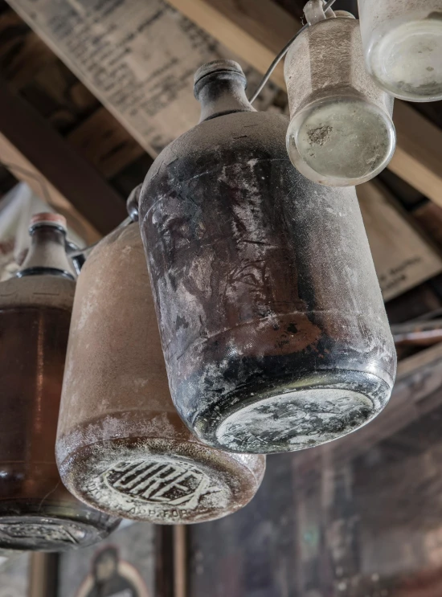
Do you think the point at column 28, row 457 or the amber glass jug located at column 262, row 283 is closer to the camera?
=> the amber glass jug located at column 262, row 283
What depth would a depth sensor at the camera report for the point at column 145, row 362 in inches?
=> roughly 37.8 inches
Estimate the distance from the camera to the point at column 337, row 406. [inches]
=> roughly 33.9 inches
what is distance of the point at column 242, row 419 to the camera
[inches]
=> roughly 33.6 inches
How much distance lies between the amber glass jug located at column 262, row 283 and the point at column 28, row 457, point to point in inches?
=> roughly 12.9 inches
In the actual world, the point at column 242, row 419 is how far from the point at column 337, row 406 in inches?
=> roughly 2.7 inches
